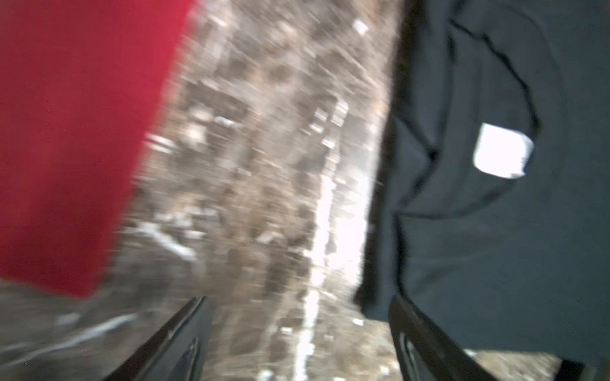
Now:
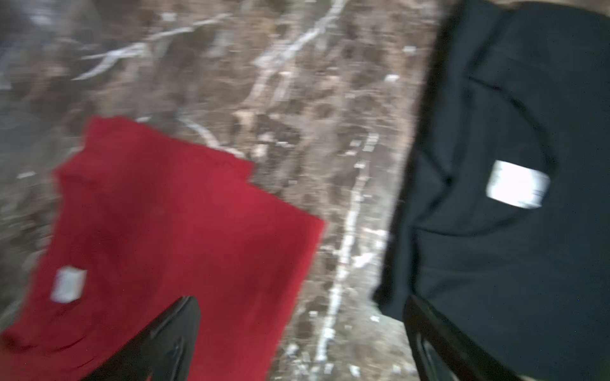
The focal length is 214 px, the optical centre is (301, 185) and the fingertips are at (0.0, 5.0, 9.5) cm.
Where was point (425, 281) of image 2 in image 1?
[412, 273]
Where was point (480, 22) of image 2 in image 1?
out of view
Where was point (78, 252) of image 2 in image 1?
out of view
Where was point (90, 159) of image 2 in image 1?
out of view
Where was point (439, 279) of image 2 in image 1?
[427, 269]
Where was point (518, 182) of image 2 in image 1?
[506, 150]
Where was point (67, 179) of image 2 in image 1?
out of view
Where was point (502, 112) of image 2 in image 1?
[487, 66]
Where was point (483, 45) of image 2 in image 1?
out of view
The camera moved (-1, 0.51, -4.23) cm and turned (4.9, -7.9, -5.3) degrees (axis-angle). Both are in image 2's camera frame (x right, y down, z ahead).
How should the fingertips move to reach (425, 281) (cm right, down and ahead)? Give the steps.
Match in image 1: (412, 273)
Lens distortion: small
Corrected for the turn = (412, 273) rotated by (-4.9, 7.9, 5.3) degrees = (448, 317)
Parallax in y = 317 - 281 = 36 px
Pixels from centre = 317 - 185 = 132 px
Depth = (focal length * move down - pixels from centre * move ahead) / parallax = (214 * 0.51 - 132 * (-4.23)) / 36 = (109.14 - (-558.36)) / 36 = 667.5 / 36 = 18.5 cm
Right of the camera ≈ 10.8 cm
Down from the camera ≈ 7.7 cm
From the fingertips = (right, down, depth) - fingertips = (10.8, 7.7, 18.5) - (0.0, 5.0, 9.5) = (10.8, 2.7, 9.0) cm
Would the fingertips close on that exact spot? no
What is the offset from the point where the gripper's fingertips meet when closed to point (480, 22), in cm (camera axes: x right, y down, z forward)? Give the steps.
Match in image 1: out of view, so can't triangulate
Estimated depth ≈ 18.5 cm
Right of the camera ≈ 15.6 cm
Down from the camera ≈ -13.3 cm
From the fingertips = (right, down, depth) - fingertips = (15.6, -13.3, 18.5) - (0.0, 5.0, 9.5) = (15.6, -18.3, 9.0) cm
Would the fingertips close on that exact spot? no
